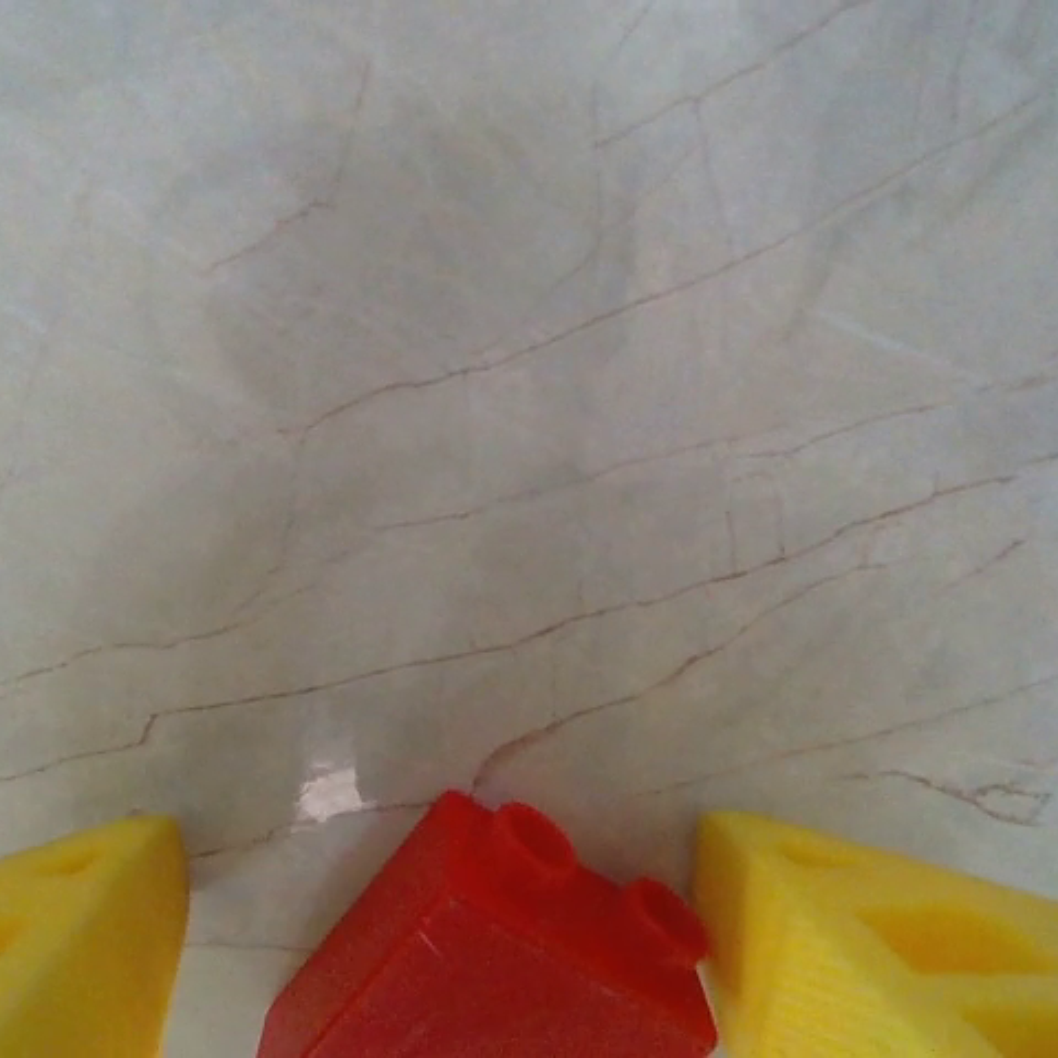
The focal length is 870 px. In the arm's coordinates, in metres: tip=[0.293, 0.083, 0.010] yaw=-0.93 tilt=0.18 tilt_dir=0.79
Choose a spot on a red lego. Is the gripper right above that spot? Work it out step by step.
Red lego: at (488, 959)
Where the gripper would land: (435, 858)
Offset right in the image ≈ 0.006 m
Offset up in the image ≈ 0.001 m
Image right, in the arm's axes = (cos(yaw), sin(yaw)) = (cos(-0.93), sin(-0.93)) = (0.598, -0.802)
Image up, in the arm's axes = (-sin(yaw), cos(yaw)) = (0.802, 0.598)
Move = offset right * image right + offset up * image up = 0.006 * (0.598, -0.802) + 0.001 * (0.802, 0.598) = (0.004, -0.004) m
Goal = tip + move = (0.293, 0.083) + (0.004, -0.004) = (0.297, 0.079) m
Distance to move = sqrt(0.004^2 + (-0.004)^2) = 0.006 m
Lined up (within 0.02 m)? 0.006 < 0.02, so yes
